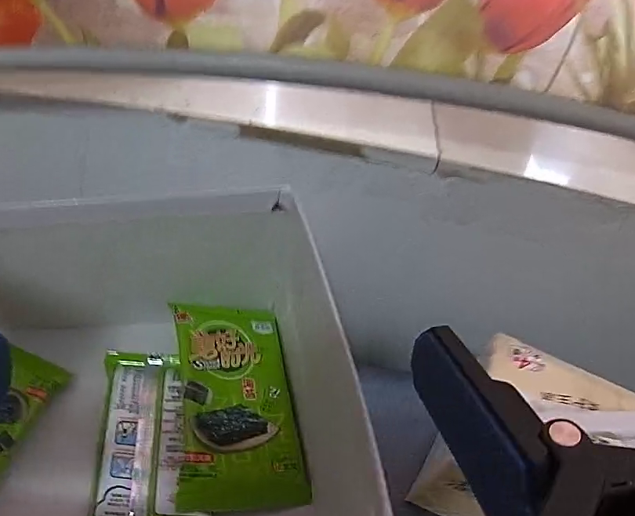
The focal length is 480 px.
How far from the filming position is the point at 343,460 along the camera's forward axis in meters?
0.20

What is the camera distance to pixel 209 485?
0.24 metres

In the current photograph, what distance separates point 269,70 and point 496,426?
25.0 cm

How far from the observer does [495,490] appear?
78 mm

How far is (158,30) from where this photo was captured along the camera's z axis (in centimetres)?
26.4

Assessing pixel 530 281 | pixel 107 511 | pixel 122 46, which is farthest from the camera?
pixel 530 281

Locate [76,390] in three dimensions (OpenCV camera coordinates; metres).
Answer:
(-0.155, 0.093, 0.285)

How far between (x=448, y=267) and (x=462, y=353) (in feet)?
0.91

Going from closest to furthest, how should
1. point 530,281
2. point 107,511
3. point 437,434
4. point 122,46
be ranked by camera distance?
point 107,511
point 122,46
point 437,434
point 530,281

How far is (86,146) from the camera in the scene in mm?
353

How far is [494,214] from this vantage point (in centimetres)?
33.7

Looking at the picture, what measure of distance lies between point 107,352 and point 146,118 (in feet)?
0.57

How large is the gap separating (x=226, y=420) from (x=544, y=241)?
25.9 centimetres

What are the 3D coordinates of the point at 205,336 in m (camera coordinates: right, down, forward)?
(-0.071, 0.052, 0.307)

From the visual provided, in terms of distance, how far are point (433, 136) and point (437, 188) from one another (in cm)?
3.9

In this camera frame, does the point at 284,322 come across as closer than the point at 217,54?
No

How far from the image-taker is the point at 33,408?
255 millimetres

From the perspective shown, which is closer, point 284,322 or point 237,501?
point 237,501

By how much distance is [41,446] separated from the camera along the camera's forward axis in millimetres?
251

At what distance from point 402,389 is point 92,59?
1.023ft

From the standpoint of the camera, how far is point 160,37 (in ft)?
0.88

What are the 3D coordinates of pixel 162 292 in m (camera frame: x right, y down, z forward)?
(-0.103, 0.025, 0.314)

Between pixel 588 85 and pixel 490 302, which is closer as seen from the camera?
pixel 588 85
